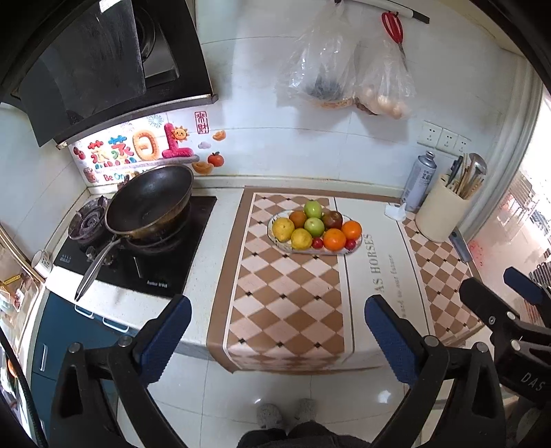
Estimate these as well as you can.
* **camera-nearest of pixel (259,236) and pixel (251,165):** Pixel (259,236)
* **camera depth of pixel (328,159):** 0.67m
* **pixel (396,260) depth value:** 0.56m
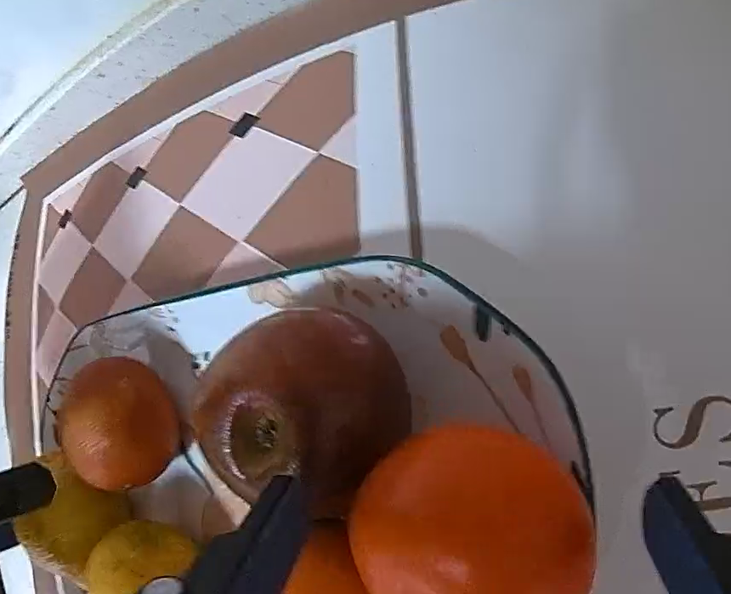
* **camera-nearest of pixel (282,267) and pixel (323,466):** Pixel (323,466)
* **camera depth of pixel (370,93):** 0.21m
* **pixel (133,96) depth value:** 0.29m
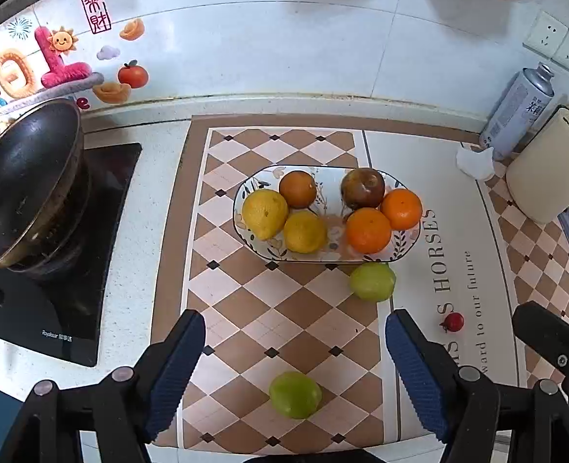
* **camera-nearest of pixel (112,37) and pixel (417,152):** Pixel (112,37)
* **camera depth of pixel (447,298):** 0.39m
* **pixel (248,65) depth value:** 0.45m
